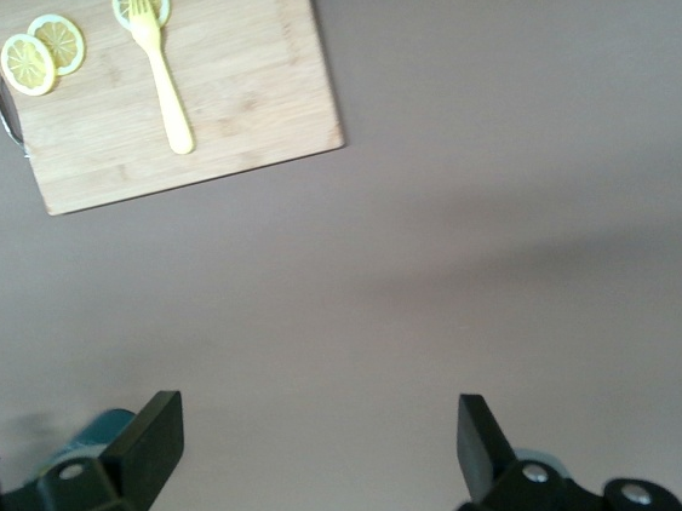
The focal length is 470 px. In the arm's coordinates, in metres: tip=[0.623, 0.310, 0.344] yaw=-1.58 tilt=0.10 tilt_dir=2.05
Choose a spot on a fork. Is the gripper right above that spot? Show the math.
Fork: pixel (144, 28)
Going straight down, the gripper lands at: (372, 236)
Gap right in the image ≈ -0.226 m
Gap up in the image ≈ 0.212 m
Image right, in the arm's axes = (cos(yaw), sin(yaw)) = (cos(-1.58), sin(-1.58)) = (-0.009, -1.000)
Image up, in the arm's axes = (-sin(yaw), cos(yaw)) = (1.000, -0.009)
Move = gap right × image right + gap up × image up = -0.226 × (-0.009, -1.000) + 0.212 × (1.000, -0.009) = (0.214, 0.224) m
Target = tip + move = (0.623, 0.310) + (0.214, 0.224) = (0.837, 0.534) m
Distance to move = √(0.214² + 0.224²) = 0.310 m
Lined up (within 0.02 m)? 0.310 ≥ 0.02, so no
